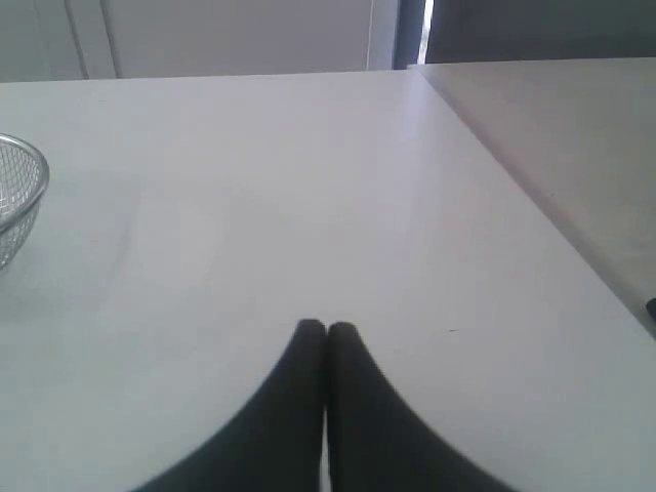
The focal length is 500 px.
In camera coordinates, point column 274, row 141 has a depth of 54.9 cm.
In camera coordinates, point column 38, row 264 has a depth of 38.8 cm.
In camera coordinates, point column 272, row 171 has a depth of 49.6 cm.
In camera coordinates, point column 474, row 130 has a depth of 58.4 cm.
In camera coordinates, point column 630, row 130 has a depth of 58.4 cm.
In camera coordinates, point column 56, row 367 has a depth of 31.4 cm.
